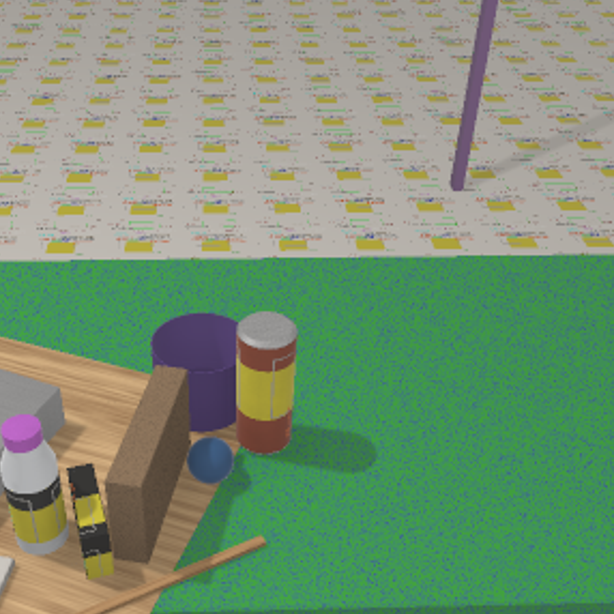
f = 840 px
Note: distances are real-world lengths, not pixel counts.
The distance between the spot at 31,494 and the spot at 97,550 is 69 mm.
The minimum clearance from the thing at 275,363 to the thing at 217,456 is 24 mm.
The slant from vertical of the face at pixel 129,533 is 0 degrees.
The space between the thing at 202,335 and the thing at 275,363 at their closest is 6 mm.
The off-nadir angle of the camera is 55 degrees.
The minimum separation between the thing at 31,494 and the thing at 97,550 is 7 mm.
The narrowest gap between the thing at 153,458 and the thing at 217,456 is 7 mm.
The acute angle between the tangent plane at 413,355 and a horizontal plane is 0 degrees.
